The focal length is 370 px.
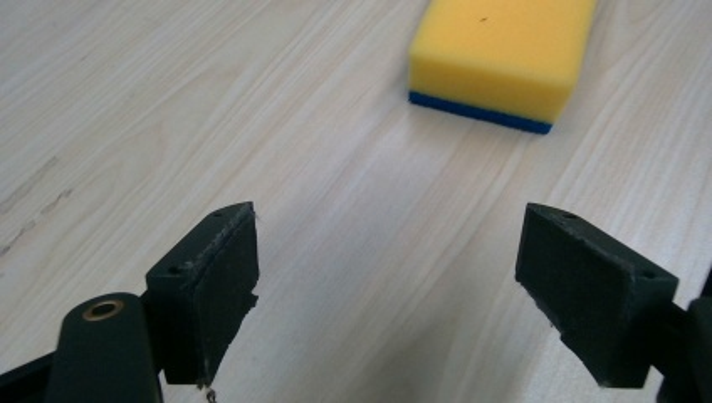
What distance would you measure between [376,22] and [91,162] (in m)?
0.181

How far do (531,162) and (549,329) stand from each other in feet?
0.239

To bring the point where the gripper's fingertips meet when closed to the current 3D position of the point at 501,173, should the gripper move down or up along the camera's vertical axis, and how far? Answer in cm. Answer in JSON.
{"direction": "up", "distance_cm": 2.0}

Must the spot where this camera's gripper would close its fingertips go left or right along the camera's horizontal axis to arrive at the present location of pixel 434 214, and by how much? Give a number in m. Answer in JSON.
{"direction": "right", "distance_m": 0.025}

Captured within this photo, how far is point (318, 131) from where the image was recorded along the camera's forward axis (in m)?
0.188

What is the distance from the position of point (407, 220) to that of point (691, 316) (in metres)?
0.107

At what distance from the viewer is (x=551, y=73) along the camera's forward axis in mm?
143

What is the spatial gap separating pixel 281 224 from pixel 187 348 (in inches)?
4.06

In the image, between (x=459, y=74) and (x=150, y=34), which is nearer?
(x=459, y=74)

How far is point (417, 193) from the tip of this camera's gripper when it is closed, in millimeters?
57

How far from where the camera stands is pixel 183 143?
197 millimetres

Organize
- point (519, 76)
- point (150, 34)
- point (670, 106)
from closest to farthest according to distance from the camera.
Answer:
point (519, 76) < point (670, 106) < point (150, 34)

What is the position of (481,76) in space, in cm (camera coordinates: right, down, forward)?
(5.2, -5.3, 15.2)

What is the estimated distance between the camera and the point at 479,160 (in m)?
0.169

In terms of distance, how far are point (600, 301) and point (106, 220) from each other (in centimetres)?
20.7

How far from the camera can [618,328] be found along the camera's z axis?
0.067 m

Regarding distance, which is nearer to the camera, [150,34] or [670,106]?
[670,106]

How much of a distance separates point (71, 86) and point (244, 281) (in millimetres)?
228

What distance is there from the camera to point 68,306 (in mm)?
166

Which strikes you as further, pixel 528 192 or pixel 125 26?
pixel 125 26

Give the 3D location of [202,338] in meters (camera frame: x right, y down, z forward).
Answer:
(-0.029, 0.025, 0.068)

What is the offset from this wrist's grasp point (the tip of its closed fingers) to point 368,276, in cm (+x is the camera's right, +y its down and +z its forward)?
(-0.4, 2.4, 4.0)

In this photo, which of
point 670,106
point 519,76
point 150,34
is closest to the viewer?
point 519,76

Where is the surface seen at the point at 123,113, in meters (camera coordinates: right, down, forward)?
(-0.137, -0.052, 0.213)

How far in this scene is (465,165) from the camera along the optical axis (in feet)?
0.554

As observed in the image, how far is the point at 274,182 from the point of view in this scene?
179mm

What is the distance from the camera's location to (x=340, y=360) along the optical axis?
14.1 cm
